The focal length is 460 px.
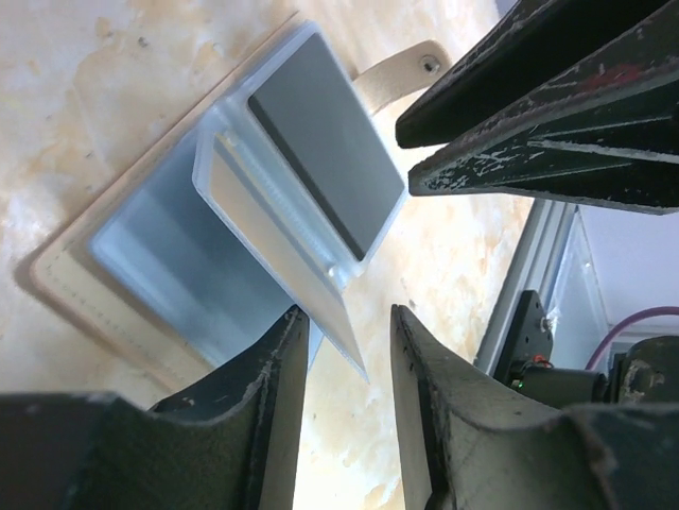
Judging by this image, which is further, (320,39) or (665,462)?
(320,39)

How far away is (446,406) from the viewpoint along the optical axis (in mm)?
72

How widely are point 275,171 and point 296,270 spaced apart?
4.2 cm

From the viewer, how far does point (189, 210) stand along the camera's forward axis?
0.483 feet

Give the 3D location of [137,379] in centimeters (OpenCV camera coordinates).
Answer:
(-6.2, 3.8, 14.1)

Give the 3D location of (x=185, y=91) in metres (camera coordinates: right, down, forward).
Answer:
(-0.054, -0.056, 0.159)

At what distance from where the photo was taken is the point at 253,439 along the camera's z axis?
6.8 centimetres

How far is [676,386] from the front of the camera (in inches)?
10.17

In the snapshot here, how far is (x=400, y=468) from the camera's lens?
244 millimetres

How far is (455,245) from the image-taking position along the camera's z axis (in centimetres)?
30.9

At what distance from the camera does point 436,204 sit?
29.2cm

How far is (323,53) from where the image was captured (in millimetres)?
193

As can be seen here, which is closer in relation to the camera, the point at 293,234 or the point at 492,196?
the point at 293,234

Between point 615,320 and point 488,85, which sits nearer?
point 488,85

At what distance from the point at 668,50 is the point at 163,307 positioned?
0.455 feet

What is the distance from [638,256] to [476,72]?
55.7cm

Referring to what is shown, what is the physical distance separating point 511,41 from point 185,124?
10.6 centimetres
